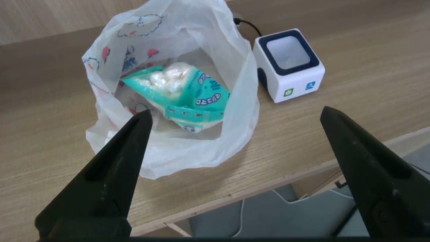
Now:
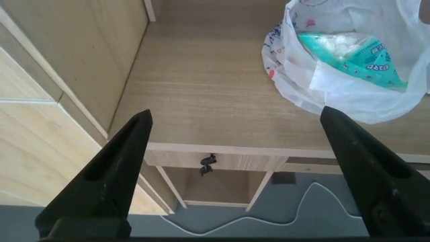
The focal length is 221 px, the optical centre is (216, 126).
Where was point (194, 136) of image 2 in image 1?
out of view
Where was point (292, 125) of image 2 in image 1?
[135, 192]
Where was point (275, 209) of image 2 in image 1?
[220, 224]
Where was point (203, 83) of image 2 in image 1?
[25, 169]
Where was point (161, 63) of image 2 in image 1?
out of view
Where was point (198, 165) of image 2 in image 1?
out of view
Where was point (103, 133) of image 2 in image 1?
out of view
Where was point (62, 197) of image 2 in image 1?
on the gripper
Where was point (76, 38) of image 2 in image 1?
out of view
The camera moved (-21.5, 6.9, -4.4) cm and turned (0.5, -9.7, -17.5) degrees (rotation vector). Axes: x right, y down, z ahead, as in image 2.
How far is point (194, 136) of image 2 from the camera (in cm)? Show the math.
Match in image 1: out of view, so can't triangulate
Depth ≈ 35.9 cm
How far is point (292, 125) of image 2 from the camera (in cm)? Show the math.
Match in image 1: (135, 192)
Lens distortion: small
With the camera's turn undone = (135, 192) rotated by (-0.5, 9.7, 17.5) degrees = (159, 170)
Disparity in x = 159 − 292 = -133 px
Pixels from centre = 159 − 216 = -57 px
Depth = (focal length × move right − pixels from centre × move ahead) / disparity = (221 × (-21.5) − (-57) × (-4.4)) / (-133) = (-4751.5 − 250.8) / (-133) = -5002.3 / (-133) = 37.6 cm
